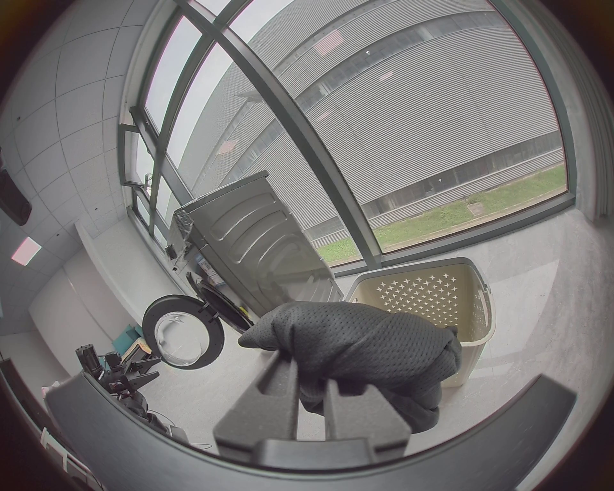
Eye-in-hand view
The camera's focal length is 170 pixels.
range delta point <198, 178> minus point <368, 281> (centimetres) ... 84
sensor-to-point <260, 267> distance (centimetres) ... 51
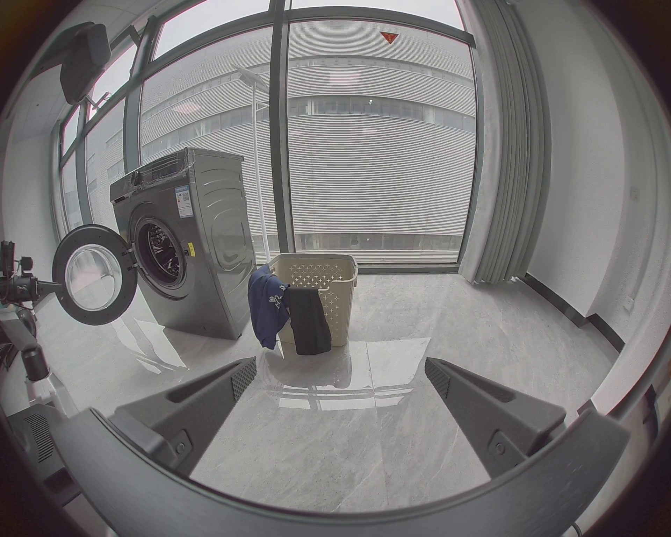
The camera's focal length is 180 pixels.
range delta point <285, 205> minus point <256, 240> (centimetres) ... -22
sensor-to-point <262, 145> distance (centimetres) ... 101
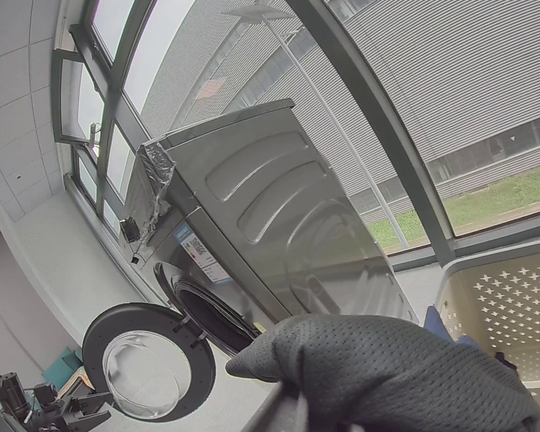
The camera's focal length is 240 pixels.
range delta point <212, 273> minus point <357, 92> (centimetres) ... -29
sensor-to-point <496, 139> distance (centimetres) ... 57
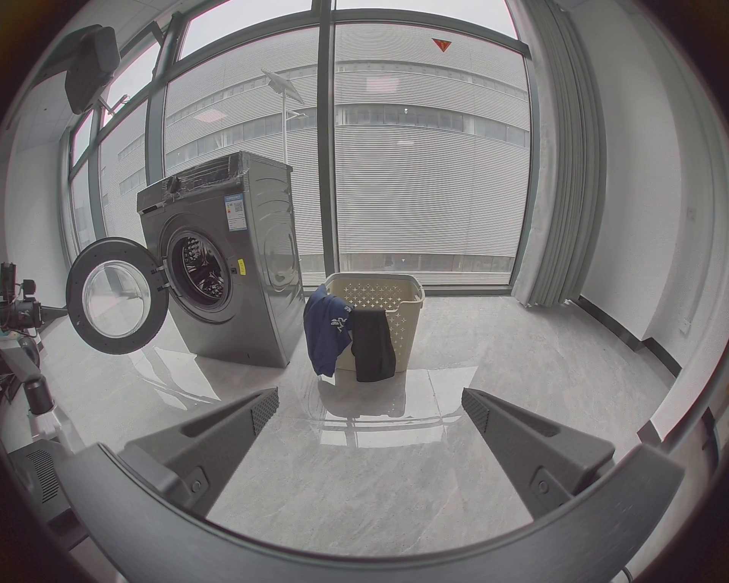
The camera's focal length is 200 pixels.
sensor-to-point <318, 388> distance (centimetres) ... 72
